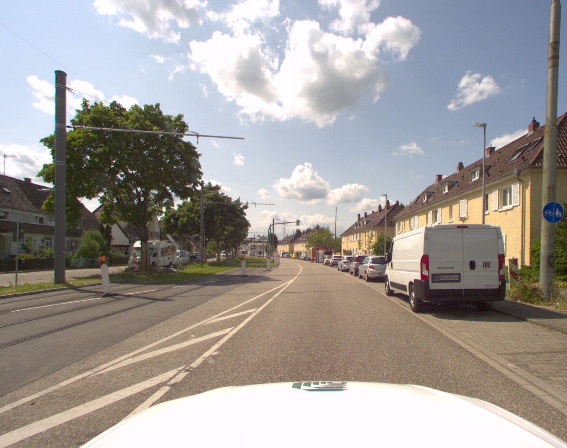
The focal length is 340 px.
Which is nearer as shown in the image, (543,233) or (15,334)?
(15,334)

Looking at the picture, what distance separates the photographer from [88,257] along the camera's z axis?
35900 mm

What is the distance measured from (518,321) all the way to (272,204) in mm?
34801

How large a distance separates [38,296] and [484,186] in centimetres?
2495

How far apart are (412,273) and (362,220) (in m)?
69.5

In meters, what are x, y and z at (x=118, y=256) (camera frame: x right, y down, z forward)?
(-20.91, 4.30, 45.27)

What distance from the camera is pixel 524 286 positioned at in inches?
355

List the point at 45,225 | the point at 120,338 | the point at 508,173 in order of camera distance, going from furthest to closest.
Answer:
1. the point at 45,225
2. the point at 508,173
3. the point at 120,338

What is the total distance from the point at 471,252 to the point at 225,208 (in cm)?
4603

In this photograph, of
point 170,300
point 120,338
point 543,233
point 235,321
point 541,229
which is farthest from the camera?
point 541,229

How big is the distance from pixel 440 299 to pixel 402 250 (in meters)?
1.85

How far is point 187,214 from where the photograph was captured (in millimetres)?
46416

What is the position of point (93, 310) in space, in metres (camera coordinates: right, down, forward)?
(-5.31, 2.44, 9.89)

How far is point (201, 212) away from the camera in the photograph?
46.5 meters

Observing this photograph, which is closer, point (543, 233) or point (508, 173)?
point (543, 233)

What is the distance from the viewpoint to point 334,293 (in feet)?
41.3

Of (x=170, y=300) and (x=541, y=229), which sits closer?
(x=170, y=300)

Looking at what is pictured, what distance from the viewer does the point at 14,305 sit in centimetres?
1071

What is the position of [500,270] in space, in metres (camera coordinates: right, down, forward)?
(5.20, 1.09, 7.51)

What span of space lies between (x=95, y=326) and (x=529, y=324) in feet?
29.8

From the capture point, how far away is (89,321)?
811cm

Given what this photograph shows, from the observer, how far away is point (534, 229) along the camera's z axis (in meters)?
17.2

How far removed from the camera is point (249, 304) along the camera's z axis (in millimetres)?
10118
